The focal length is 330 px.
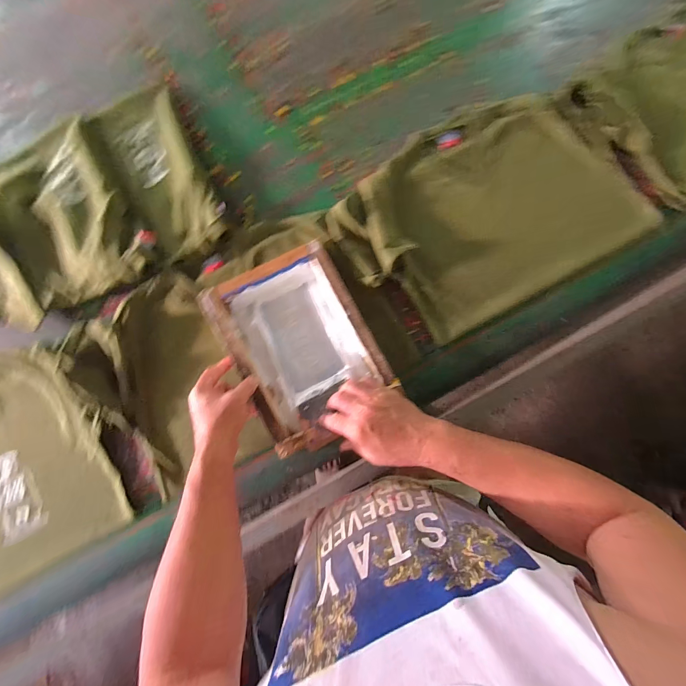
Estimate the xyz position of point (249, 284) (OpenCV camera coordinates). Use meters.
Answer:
(-0.160, -0.101, 0.579)

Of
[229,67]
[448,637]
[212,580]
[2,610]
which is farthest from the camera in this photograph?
[229,67]

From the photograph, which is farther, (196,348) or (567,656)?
(196,348)

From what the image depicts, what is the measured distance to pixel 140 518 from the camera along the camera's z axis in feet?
1.786

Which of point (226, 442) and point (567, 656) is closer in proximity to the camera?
point (567, 656)

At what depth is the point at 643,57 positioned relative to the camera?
0.589 m

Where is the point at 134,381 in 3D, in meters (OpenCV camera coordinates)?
(-0.350, 0.066, 0.572)

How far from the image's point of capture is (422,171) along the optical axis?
0.603m

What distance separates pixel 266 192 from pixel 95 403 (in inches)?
18.67

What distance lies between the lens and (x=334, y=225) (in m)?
0.598

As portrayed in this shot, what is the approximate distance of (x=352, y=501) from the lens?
45.1 centimetres

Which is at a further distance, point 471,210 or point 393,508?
point 471,210

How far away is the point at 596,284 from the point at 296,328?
1.849 feet

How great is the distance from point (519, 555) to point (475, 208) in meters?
0.543

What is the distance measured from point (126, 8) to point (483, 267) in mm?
1011

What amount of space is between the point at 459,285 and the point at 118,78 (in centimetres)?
76.4

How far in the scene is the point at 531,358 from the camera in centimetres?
59.4

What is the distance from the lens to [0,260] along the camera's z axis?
592mm

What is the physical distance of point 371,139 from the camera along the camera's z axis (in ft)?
2.143

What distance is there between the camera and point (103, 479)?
0.555 meters

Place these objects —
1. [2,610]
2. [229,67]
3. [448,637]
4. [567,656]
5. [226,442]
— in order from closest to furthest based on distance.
[567,656], [448,637], [226,442], [2,610], [229,67]

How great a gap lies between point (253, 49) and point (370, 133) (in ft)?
0.944

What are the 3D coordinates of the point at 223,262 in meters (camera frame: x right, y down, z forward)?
(-0.214, -0.147, 0.609)
